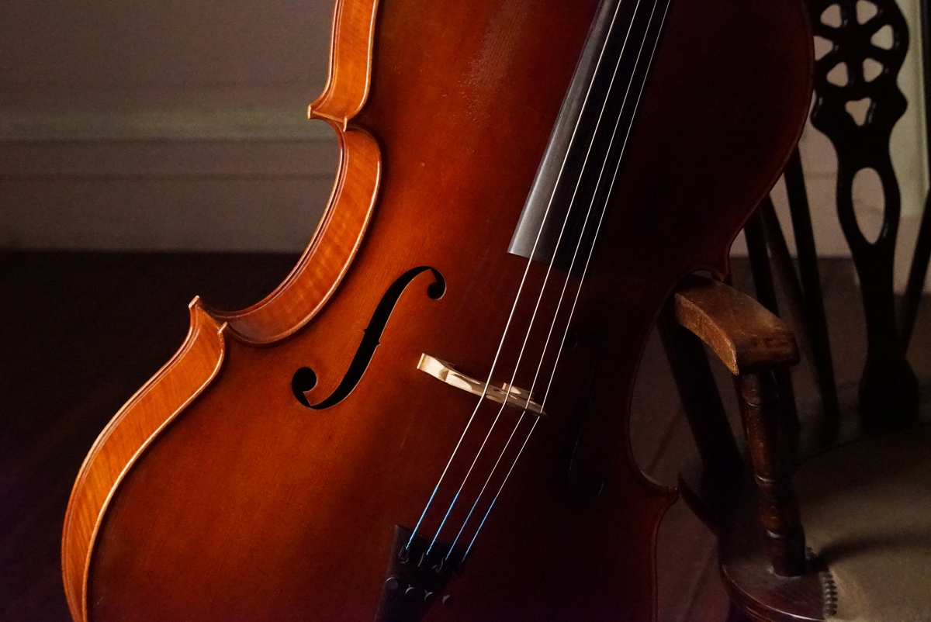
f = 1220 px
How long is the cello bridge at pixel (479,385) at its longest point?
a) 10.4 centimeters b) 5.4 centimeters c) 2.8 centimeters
a)
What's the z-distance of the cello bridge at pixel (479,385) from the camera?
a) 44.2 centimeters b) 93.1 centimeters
b)
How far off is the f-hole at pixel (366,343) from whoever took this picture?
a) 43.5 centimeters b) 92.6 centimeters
b)
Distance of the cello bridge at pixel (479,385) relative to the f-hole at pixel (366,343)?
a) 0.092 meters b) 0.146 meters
a)
